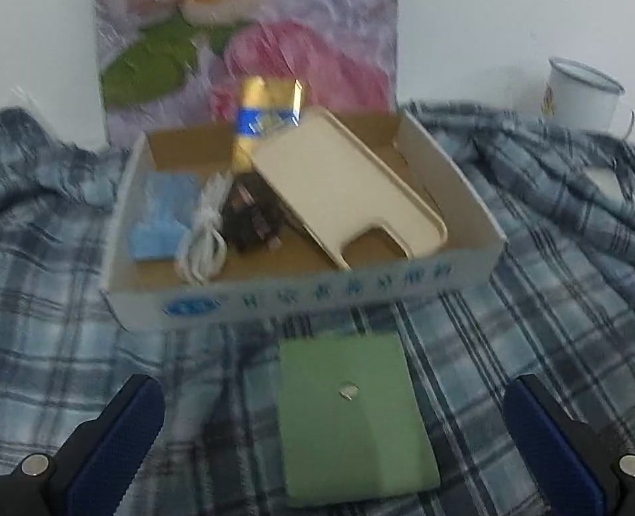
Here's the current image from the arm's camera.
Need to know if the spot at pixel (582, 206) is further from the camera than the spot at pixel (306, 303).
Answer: yes
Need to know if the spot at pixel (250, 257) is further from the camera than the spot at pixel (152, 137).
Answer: no
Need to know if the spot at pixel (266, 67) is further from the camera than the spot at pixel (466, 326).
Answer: yes
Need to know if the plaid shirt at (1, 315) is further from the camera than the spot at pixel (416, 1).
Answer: no
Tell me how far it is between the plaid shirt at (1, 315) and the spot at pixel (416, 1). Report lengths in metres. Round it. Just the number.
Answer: 0.50
